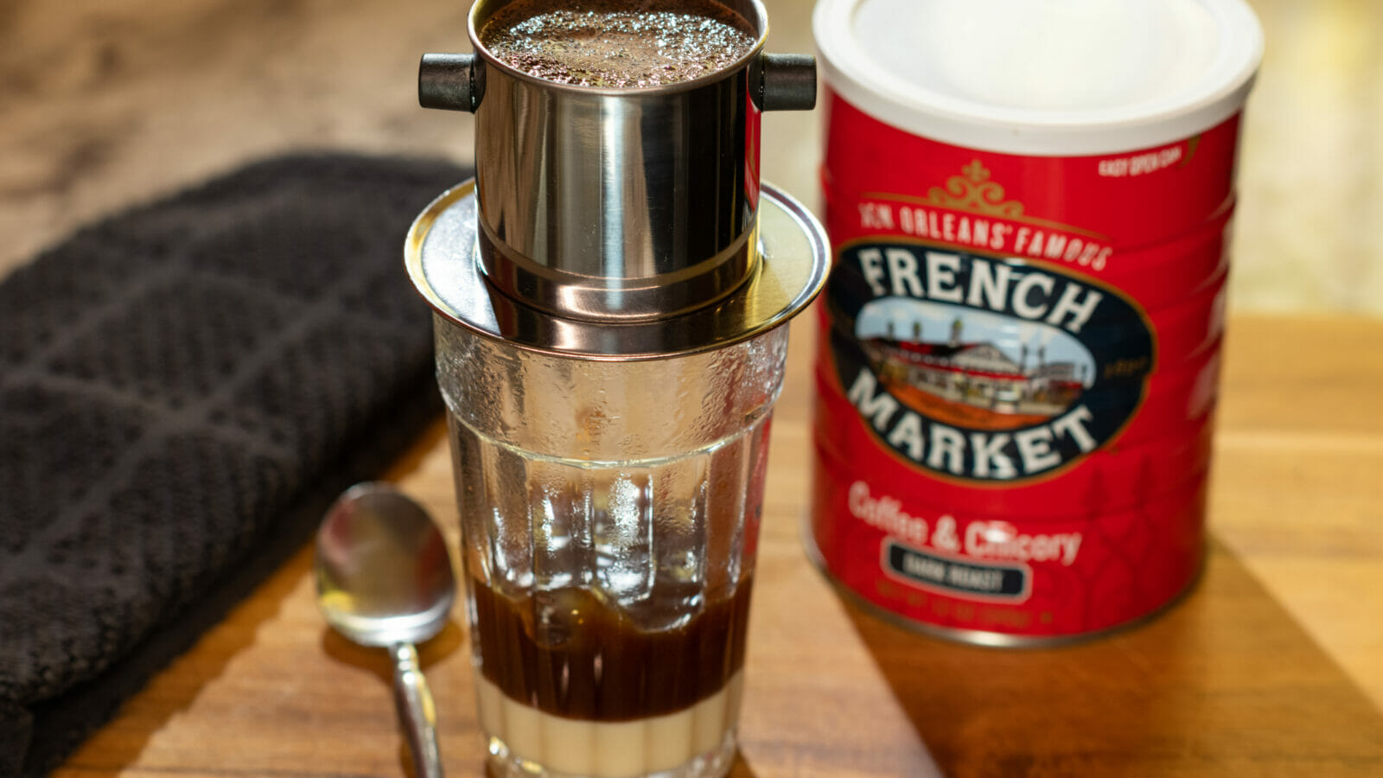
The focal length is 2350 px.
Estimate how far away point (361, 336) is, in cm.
65.9
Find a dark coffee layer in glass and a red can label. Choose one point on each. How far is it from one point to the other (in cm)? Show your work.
Dark coffee layer in glass: pixel (606, 653), depth ~ 53.3 cm
Red can label: pixel (1016, 375), depth ~ 55.5 cm
Offset in the image plane ~ 11.5 cm
Depth offset = 55.5 - 53.3 = 2.2 cm
Distance = sqrt(offset in the image plane**2 + depth offset**2) = sqrt(11.5**2 + 2.2**2) = 11.7 cm
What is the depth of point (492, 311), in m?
0.48
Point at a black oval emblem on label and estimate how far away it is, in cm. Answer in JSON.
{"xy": [985, 359], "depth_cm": 55.3}
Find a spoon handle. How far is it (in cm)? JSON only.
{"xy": [415, 711], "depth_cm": 57.0}
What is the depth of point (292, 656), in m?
0.60
